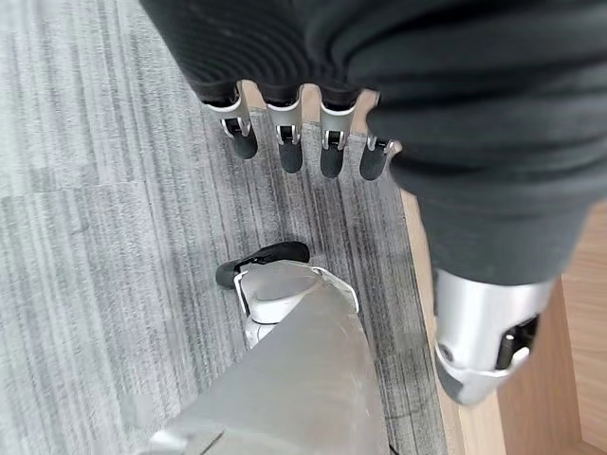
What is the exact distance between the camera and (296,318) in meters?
0.198

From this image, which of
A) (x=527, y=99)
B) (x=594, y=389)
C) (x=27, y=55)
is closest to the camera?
(x=527, y=99)

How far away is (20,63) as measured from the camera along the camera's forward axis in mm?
482

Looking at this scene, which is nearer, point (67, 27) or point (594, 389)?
point (67, 27)

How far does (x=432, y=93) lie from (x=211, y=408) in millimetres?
106

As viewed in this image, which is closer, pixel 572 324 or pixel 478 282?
pixel 478 282

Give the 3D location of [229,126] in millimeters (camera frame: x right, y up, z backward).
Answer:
(-43, 61, -154)

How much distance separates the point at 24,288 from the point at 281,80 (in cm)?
61.7

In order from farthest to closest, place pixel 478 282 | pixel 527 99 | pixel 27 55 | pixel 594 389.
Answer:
pixel 594 389, pixel 27 55, pixel 478 282, pixel 527 99

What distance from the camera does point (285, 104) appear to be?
0.469 feet

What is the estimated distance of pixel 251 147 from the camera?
0.176 metres

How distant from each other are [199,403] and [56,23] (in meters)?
0.710

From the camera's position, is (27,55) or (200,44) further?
(27,55)

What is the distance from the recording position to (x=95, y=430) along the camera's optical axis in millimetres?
493

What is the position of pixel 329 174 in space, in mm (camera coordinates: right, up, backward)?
(11, 44, -188)

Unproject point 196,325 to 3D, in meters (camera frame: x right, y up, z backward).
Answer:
(-0.209, -0.149, -0.541)

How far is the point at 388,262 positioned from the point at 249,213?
31.5cm

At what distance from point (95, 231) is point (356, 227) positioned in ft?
1.574

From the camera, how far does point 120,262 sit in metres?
0.512

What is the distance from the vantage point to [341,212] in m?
0.624

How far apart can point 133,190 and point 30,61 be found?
26.5 cm

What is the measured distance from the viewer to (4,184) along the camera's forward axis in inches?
18.58

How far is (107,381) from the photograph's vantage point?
0.501m
